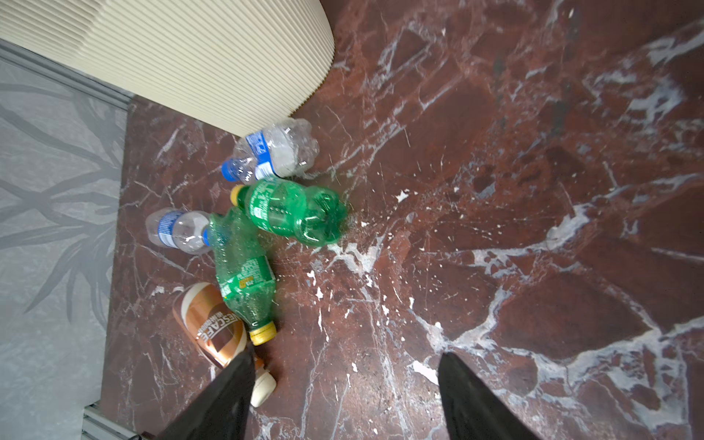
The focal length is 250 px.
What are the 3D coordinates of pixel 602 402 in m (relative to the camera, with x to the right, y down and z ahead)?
(0.179, 0.116, 0.170)

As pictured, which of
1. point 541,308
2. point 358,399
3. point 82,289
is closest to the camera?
point 541,308

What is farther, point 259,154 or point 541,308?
point 259,154

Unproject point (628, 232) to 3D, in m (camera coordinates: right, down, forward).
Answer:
(0.202, 0.007, 0.174)

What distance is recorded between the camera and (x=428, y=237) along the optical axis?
0.240 metres

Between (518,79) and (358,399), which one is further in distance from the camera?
(358,399)

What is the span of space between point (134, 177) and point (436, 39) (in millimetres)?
682

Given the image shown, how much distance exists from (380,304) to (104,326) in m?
0.743

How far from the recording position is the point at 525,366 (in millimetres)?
193

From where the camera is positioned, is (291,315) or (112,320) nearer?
(291,315)

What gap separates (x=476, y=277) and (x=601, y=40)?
199mm

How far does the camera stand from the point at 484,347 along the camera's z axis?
0.680 ft

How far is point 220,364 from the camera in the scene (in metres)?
0.297

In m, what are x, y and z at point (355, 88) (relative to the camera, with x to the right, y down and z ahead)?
(0.015, -0.153, 0.304)

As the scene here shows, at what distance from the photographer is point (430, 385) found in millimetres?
224

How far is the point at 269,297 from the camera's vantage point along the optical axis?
30.9cm

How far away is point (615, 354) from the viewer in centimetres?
17.0

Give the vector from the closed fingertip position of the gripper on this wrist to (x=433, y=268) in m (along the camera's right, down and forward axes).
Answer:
(0.087, -0.009, 0.140)

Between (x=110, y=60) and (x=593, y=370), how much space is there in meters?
0.441

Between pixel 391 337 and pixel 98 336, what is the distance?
75.1 centimetres

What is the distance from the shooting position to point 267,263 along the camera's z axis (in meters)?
0.320

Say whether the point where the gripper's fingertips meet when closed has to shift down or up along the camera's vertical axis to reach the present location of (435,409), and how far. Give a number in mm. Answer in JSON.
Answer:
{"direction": "down", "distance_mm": 105}

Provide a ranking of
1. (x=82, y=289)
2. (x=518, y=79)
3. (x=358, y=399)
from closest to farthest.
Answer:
(x=518, y=79)
(x=358, y=399)
(x=82, y=289)

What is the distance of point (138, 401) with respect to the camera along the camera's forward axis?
0.459m

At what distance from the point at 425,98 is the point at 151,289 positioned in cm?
56.7

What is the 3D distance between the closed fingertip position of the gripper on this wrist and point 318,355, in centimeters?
21.3

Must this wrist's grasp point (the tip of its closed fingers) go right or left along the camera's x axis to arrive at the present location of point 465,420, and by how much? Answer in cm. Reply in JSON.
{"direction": "right", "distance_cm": 3.7}
